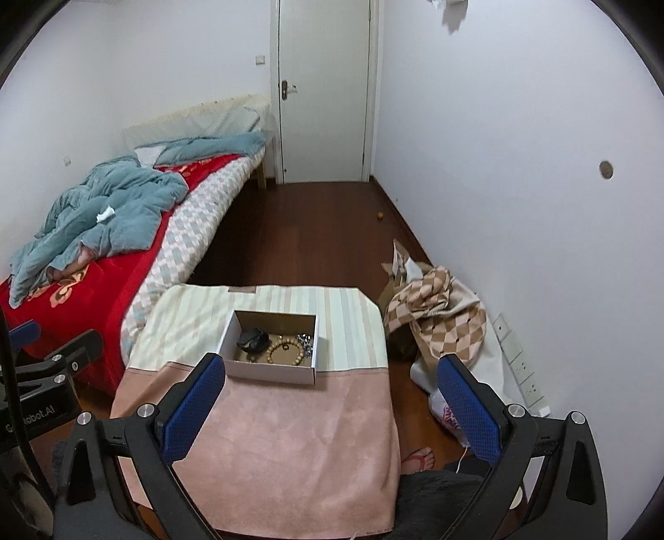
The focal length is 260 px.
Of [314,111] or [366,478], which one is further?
[314,111]

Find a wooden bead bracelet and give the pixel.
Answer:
(285, 352)

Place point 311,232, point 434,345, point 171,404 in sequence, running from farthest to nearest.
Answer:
point 311,232, point 434,345, point 171,404

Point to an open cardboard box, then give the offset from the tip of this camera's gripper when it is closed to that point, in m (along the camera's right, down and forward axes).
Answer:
(270, 372), offset (-0.109, 0.127, 0.305)

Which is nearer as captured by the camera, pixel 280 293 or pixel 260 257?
pixel 280 293

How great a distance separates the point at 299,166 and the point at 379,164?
783 mm

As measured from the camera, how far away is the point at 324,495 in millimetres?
303

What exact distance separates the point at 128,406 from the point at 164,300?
1.041ft

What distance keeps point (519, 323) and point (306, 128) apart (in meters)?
2.25

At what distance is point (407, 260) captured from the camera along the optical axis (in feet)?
3.64

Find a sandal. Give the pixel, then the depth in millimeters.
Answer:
[419,459], 648 millimeters

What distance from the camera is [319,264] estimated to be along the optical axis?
1.46m

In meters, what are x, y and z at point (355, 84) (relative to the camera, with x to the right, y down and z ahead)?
(0.225, -1.779, 1.790)

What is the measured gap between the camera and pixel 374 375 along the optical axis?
480mm

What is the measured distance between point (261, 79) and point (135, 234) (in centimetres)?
189.7

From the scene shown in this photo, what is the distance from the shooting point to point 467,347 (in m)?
0.75

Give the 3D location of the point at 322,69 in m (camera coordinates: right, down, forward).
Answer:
(-0.068, -1.866, 1.675)

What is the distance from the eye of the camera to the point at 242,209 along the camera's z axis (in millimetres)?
1990

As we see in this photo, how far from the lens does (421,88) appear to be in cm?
110.1

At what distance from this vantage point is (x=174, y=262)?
2.368 feet
